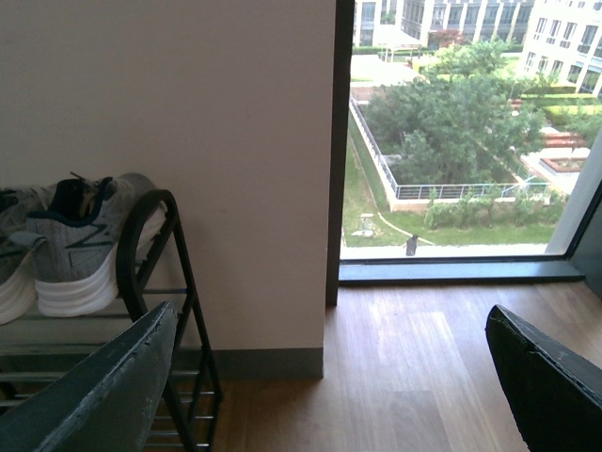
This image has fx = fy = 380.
Does the end effector need a leftward or rightward shift to align with the sneaker at (71,237)?
left

What's the approach-axis offset to the sneaker at (71,237) from the fingertips, in meters?
0.237

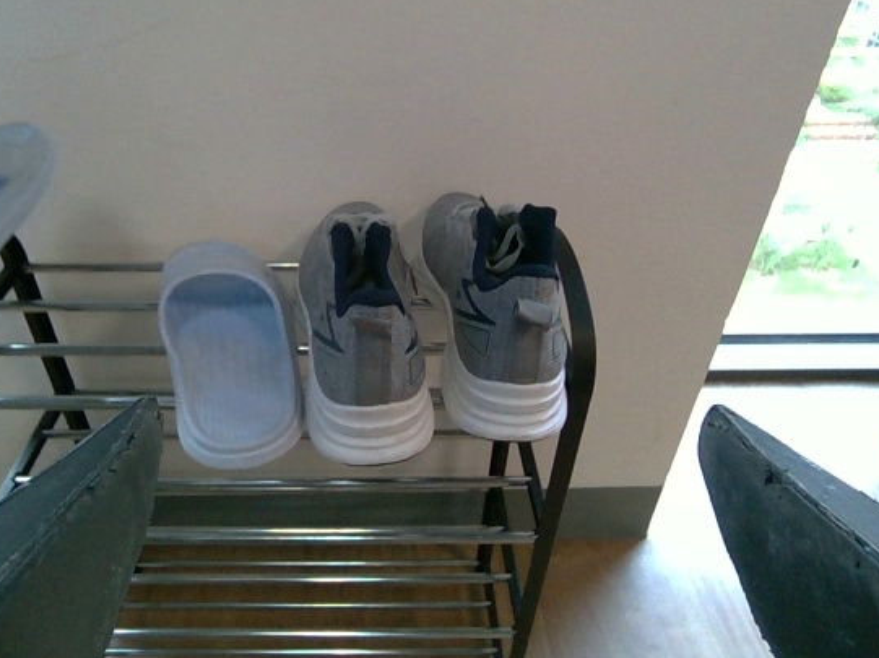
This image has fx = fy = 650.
Does the end effector need a leftward or rightward shift to align with the sneaker at (369,406)?
left

What's the approach-axis offset to the sneaker at (369,406) from the fingertips, in meters?
0.237

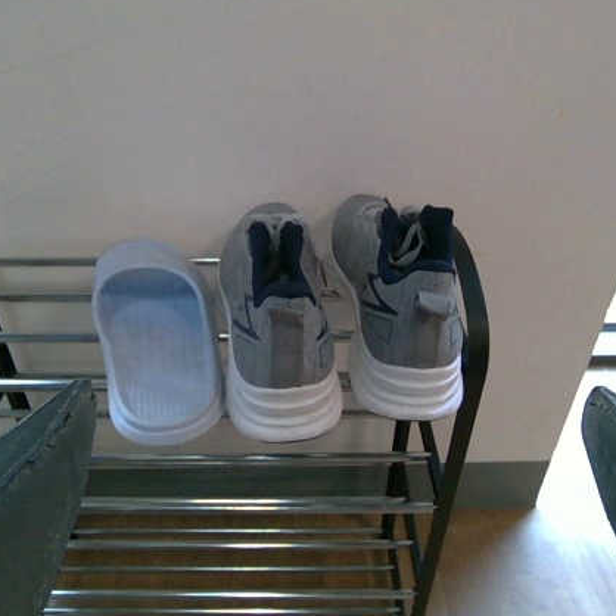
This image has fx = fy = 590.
Does the end effector need a leftward or rightward shift to align with the sneaker at (283,388)?
left

What's the approach-axis offset to the sneaker at (283,388) from the fingertips, in meters?
0.237

